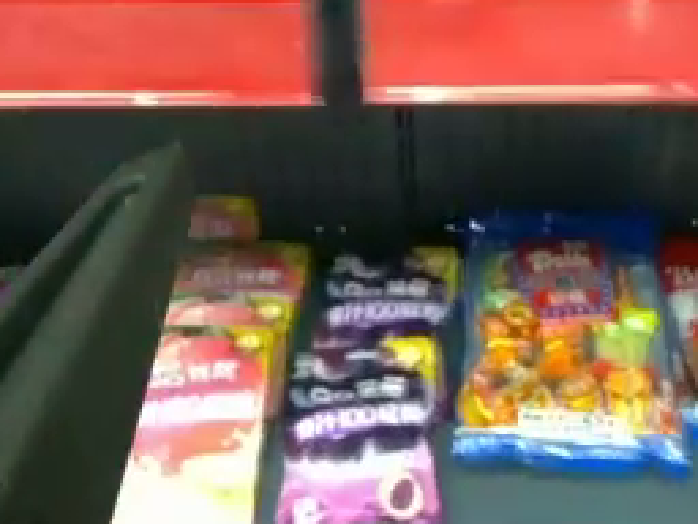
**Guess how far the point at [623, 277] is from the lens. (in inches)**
Approx. 27.1 inches.

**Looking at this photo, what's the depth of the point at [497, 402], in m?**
Approx. 0.623 meters.

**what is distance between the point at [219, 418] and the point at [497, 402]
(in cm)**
Approx. 19.3 centimeters.

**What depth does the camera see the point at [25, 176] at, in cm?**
Approx. 81.5 centimeters.

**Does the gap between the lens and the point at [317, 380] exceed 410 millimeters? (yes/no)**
Yes.

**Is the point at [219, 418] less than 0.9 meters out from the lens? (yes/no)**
Yes.

